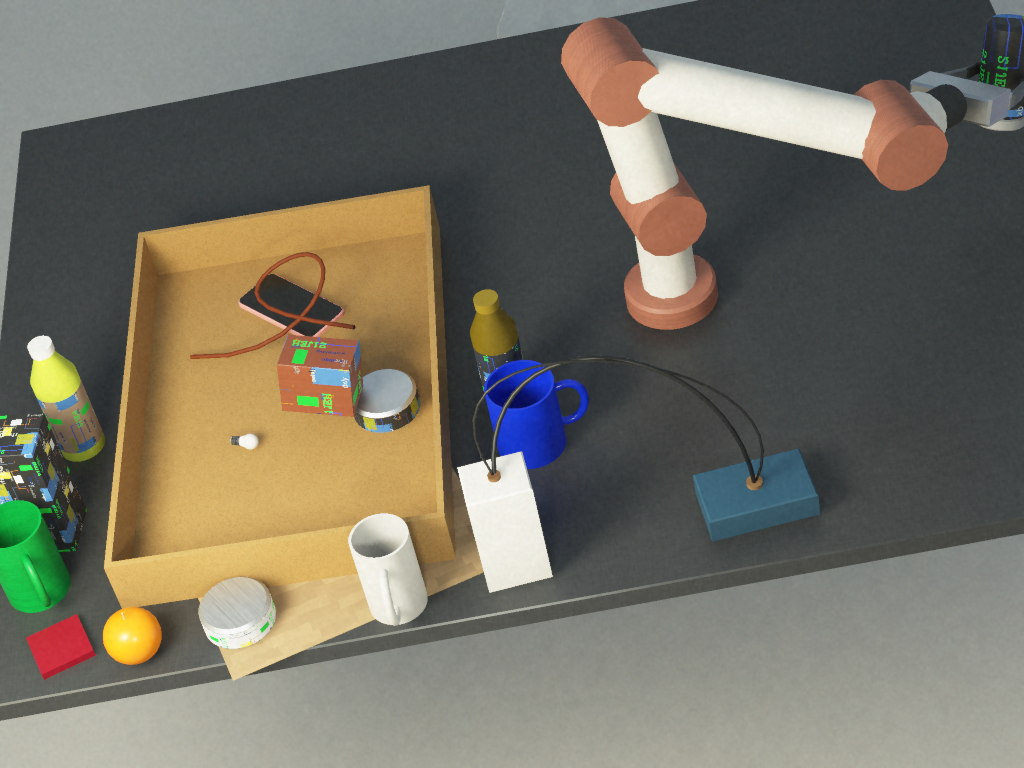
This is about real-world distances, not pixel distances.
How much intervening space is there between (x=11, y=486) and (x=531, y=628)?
129.5cm

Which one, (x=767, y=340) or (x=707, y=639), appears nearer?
(x=767, y=340)

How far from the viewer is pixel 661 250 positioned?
105.87 inches

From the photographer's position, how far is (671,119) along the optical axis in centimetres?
307.9

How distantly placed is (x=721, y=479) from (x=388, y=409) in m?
0.43

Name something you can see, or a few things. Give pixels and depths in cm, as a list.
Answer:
- bottle [64, 402]: 271.3 cm
- mug [30, 559]: 254.0 cm

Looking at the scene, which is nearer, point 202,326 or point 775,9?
point 202,326

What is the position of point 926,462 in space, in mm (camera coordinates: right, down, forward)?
(481, 91, 2552)

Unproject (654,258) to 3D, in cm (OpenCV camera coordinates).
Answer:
(17.7, -15.5, 272.5)

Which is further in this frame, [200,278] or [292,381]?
[200,278]

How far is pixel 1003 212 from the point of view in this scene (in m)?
2.83

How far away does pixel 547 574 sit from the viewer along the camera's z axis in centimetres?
251.4

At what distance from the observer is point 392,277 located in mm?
2932

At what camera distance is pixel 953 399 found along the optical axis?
8.580 feet

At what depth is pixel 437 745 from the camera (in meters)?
3.55

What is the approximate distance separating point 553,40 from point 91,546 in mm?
1080

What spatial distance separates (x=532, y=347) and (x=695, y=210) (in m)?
0.29

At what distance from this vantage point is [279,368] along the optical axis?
104.84 inches
